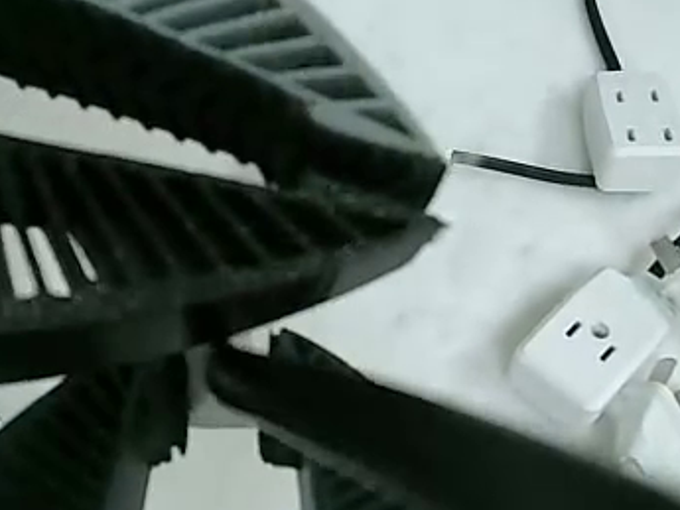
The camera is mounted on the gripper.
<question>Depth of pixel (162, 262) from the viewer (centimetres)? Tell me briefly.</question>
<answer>That's 8.2 centimeters.</answer>
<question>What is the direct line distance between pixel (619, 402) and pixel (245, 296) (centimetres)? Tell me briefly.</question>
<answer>Straight line: 22.6 centimeters.</answer>
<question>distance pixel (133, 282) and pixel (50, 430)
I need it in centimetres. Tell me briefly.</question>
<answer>That's roughly 3.1 centimeters.</answer>
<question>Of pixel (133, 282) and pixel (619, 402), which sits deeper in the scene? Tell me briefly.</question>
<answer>The farther one is pixel (619, 402).</answer>
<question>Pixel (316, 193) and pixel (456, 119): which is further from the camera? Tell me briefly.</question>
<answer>Pixel (456, 119) is deeper.</answer>
